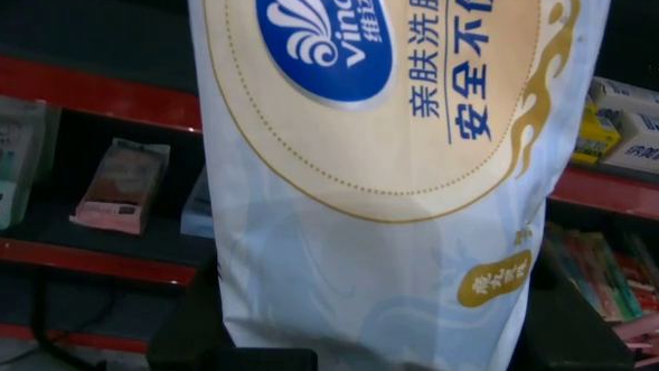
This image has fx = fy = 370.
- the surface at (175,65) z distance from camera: 15.8 inches.
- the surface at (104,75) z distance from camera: 14.8 inches.
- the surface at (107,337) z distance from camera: 38.1 inches.
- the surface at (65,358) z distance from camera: 37.9 inches.
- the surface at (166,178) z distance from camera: 32.0 inches.
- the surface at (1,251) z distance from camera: 26.8 inches.
